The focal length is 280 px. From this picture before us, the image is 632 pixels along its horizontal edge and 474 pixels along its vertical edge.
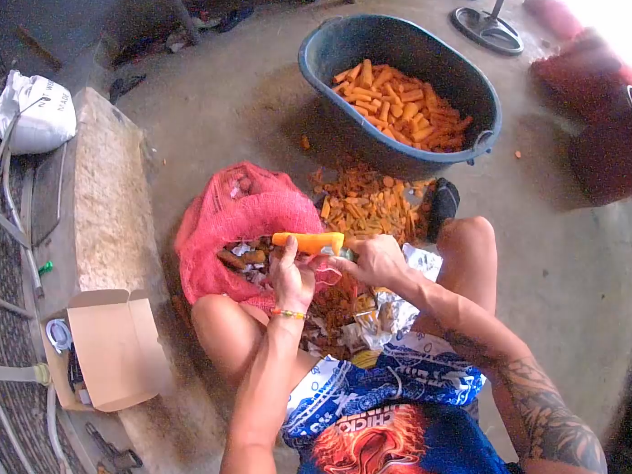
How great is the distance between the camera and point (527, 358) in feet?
0.947

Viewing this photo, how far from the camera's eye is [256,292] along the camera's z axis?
31.30 inches

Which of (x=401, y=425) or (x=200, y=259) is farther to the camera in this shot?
(x=200, y=259)

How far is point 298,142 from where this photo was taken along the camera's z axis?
3.423 ft

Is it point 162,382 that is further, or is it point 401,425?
point 162,382

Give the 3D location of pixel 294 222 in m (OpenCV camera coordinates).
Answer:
(-0.054, -0.037, 0.704)

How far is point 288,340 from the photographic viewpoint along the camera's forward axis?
436mm

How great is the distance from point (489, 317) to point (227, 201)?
27.43 inches

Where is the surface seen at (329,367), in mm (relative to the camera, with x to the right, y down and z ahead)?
(27, 267, 523)

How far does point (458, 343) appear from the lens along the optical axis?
1.262 ft

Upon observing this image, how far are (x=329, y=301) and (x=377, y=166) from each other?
0.513 metres

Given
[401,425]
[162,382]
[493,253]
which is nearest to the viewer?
[401,425]

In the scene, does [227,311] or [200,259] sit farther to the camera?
[200,259]

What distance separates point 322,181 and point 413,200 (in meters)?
0.331

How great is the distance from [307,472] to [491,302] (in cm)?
41.9

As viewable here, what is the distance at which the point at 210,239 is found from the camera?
0.733 meters

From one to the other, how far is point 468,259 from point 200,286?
66.6 centimetres

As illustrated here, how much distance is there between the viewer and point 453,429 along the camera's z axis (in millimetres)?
341

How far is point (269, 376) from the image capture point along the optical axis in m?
0.404

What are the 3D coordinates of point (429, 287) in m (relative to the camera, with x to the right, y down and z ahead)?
(0.197, 0.084, 0.446)

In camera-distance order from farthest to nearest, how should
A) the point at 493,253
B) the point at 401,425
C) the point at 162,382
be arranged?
the point at 162,382 → the point at 493,253 → the point at 401,425

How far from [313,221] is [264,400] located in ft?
1.499

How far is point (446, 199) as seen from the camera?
2.990ft
